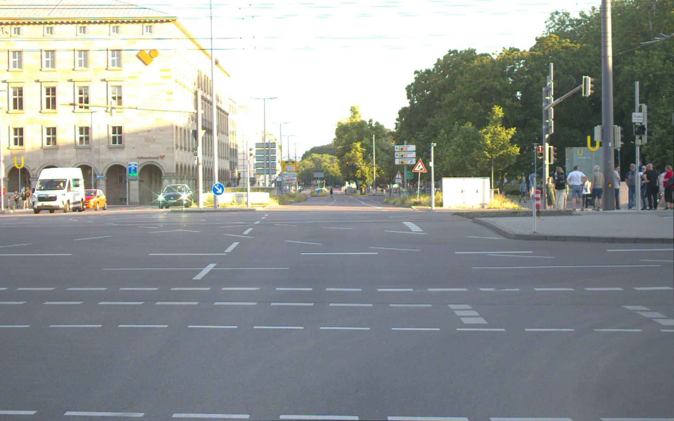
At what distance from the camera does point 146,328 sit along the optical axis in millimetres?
12238

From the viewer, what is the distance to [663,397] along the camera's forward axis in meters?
8.86

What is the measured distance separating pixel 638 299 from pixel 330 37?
72.1ft

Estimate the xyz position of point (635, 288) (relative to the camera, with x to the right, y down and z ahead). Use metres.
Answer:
(4.14, 1.12, 16.57)

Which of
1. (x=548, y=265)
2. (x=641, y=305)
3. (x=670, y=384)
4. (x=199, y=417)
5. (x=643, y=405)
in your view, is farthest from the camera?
(x=548, y=265)

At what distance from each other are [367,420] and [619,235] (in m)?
18.4

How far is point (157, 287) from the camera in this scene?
1685cm

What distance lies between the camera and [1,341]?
1143 cm

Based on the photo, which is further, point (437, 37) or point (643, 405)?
point (437, 37)

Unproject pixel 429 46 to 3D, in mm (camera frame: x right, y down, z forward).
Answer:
(3084, -5189, 39265)

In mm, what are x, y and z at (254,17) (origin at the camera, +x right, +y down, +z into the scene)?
(-2581, -6037, 38780)

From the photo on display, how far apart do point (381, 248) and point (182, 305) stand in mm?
10316

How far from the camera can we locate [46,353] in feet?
34.9

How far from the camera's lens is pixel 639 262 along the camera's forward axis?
66.9ft

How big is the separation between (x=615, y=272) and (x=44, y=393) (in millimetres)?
11797

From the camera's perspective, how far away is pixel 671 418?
26.7 feet

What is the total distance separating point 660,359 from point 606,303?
13.8ft

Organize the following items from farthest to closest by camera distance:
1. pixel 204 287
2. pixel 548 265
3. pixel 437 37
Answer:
pixel 437 37 > pixel 548 265 > pixel 204 287

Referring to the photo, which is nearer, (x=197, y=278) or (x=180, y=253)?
(x=197, y=278)

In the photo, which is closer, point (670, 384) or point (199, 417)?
point (199, 417)

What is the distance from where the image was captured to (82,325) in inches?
493

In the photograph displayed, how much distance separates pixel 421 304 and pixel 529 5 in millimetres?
23232

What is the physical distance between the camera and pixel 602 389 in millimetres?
9169
